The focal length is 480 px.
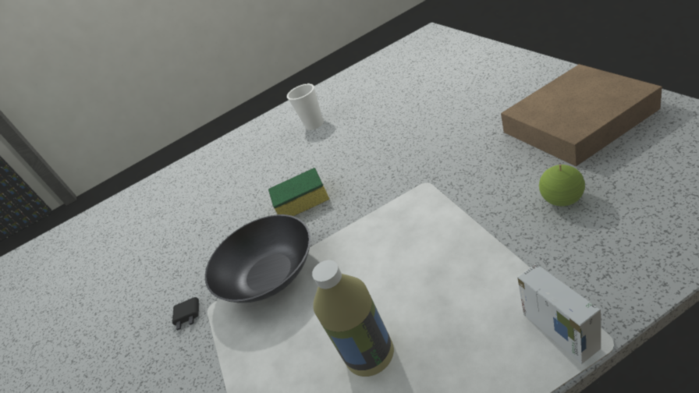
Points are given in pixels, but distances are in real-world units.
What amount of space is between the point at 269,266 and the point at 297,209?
0.437ft

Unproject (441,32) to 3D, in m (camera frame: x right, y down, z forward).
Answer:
(0.253, -0.449, 1.320)

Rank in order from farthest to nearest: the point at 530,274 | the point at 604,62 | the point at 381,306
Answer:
the point at 604,62, the point at 381,306, the point at 530,274

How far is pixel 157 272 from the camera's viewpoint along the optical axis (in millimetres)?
913

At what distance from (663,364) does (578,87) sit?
0.834m

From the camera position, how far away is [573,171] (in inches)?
26.99

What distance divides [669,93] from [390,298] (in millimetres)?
604

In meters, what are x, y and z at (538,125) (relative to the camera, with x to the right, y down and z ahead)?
(0.316, -0.119, 0.805)

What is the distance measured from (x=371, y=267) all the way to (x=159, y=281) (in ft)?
1.360

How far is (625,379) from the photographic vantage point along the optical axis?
123.7 cm

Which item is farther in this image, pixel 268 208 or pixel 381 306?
pixel 268 208

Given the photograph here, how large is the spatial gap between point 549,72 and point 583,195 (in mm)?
385

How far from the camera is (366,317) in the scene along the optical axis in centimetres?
54.9

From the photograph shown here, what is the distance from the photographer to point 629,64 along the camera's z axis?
2.260m

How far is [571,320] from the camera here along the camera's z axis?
19.53 inches

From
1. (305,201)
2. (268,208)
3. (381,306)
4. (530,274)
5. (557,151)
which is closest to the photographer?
(530,274)

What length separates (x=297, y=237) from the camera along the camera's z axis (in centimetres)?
81.7

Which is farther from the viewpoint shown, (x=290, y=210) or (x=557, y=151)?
(x=290, y=210)

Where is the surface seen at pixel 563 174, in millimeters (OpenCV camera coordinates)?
(303, -31, 683)

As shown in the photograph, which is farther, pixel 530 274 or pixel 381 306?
pixel 381 306

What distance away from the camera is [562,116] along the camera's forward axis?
80.3 cm

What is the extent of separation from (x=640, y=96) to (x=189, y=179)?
3.063 ft

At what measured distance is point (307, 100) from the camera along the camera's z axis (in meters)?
1.084
